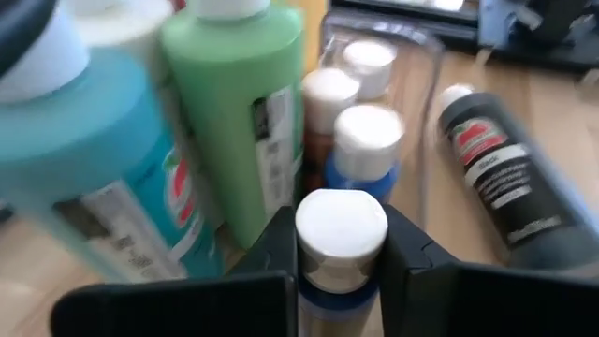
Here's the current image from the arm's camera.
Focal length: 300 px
After exchanging the two side halves of this picture, would the left half contain the blue bottle seen at column 94, row 181? -> No.
With 12 o'clock as straight ahead, which is closer to the direction of the blue bottle seen at column 94, row 181 for a viewer at the camera looking where it looks: 3 o'clock or 9 o'clock? -> 9 o'clock.
